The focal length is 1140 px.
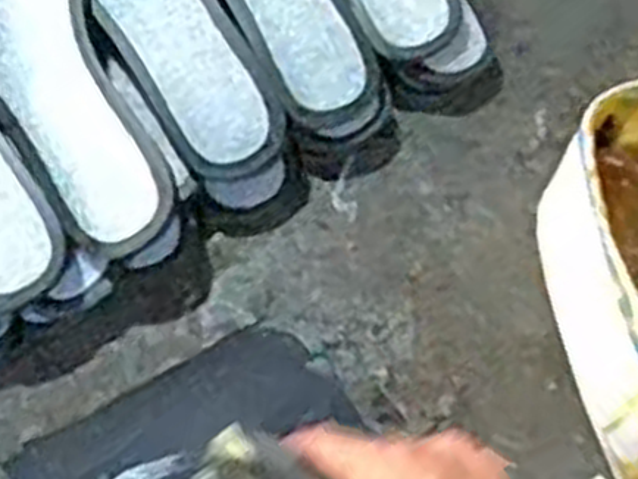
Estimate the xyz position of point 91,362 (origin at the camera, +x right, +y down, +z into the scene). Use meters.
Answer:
(-0.123, 0.066, 0.620)

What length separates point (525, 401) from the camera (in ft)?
2.037

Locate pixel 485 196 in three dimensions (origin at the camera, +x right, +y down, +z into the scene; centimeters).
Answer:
(9.6, -2.6, 67.5)

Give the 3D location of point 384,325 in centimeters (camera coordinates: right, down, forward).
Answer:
(3.5, 4.6, 63.5)

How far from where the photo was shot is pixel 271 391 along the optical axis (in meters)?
0.600

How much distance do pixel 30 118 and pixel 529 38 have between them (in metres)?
0.325

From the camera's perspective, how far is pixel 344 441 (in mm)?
498

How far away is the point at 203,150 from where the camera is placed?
62.0 cm

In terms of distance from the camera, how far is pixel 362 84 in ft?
2.119

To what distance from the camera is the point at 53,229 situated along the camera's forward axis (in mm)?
584

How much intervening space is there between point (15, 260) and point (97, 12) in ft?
0.484

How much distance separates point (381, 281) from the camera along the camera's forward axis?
0.647m

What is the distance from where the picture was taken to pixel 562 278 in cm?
61.7

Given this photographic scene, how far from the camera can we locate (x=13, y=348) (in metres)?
0.612

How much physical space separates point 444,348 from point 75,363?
200mm
